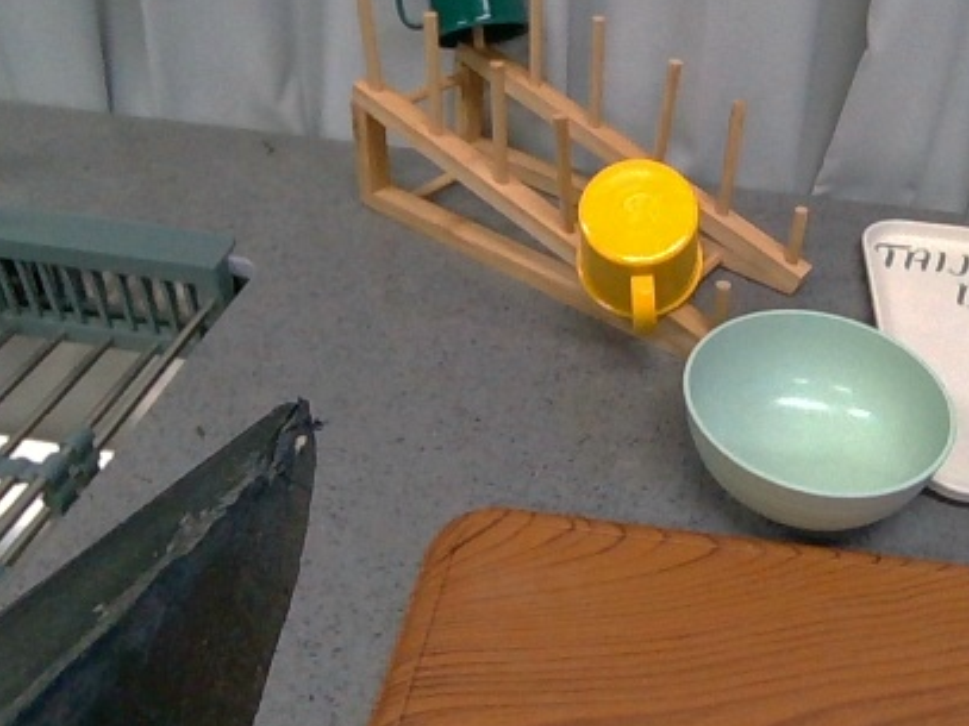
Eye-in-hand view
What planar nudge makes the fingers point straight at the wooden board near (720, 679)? right by 3.5 centimeters, then down by 28.1 centimeters
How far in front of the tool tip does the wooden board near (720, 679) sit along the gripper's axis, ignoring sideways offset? 17.8 centimeters
